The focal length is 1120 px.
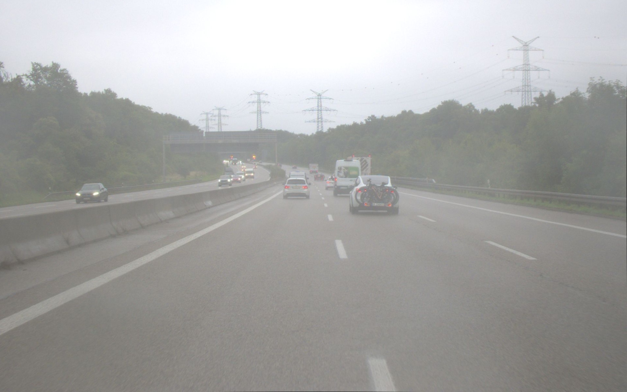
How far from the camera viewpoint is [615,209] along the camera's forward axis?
153 ft

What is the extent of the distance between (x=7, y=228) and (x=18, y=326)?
24.5 feet

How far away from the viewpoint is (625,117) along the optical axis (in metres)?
61.1

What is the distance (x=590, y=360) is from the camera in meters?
9.52

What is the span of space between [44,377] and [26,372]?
1.21 feet

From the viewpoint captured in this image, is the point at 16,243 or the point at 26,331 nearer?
the point at 26,331

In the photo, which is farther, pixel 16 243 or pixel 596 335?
pixel 16 243

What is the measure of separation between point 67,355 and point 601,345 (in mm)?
4856

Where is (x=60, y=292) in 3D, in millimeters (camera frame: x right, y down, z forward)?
(-3287, 1314, 14687)

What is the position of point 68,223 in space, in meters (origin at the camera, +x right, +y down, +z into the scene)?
(-4.98, 0.65, 22.99)

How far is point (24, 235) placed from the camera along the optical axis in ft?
64.7

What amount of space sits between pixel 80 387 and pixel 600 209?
4066 centimetres

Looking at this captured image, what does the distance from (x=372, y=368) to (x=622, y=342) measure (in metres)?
2.87

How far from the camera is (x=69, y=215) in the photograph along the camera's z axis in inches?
911

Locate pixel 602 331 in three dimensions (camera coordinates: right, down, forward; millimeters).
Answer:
(2976, 1413, 11424)

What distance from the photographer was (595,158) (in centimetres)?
6212

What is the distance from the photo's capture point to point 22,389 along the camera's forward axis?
26.6 feet

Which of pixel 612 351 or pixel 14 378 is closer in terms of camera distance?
pixel 14 378

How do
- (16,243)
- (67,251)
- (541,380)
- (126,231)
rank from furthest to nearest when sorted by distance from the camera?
(126,231) → (67,251) → (16,243) → (541,380)

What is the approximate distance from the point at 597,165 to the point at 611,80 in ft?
15.7

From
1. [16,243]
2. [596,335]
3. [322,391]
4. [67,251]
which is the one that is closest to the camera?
[322,391]

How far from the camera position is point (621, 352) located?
9908mm

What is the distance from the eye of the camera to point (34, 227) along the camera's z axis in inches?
797
